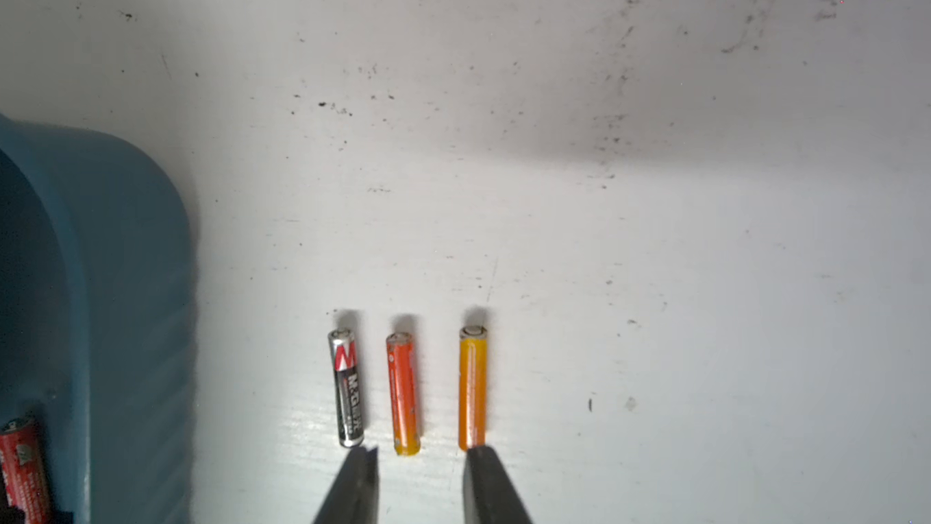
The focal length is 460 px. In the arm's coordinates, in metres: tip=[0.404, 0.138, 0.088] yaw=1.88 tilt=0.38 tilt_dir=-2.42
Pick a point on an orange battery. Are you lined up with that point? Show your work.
Orange battery: at (402, 341)
Where the gripper would land: (445, 327)
Gap right in the image ≈ -0.016 m
Gap up in the image ≈ -0.003 m
Image right, in the arm's axes = (cos(yaw), sin(yaw)) = (cos(1.88), sin(1.88)) = (-0.304, 0.953)
Image up, in the arm's axes = (-sin(yaw), cos(yaw)) = (-0.953, -0.304)
Move = gap right · image right + gap up · image up = -0.016 · (-0.304, 0.953) + (-0.003) · (-0.953, -0.304) = (0.008, -0.014) m
New position = tip + move = (0.404, 0.138) + (0.008, -0.014) = (0.412, 0.124) m
Length of the move = √(0.008² + (-0.014)²) = 0.016 m
Lined up (within 0.02 m)? 0.016 < 0.02, so yes
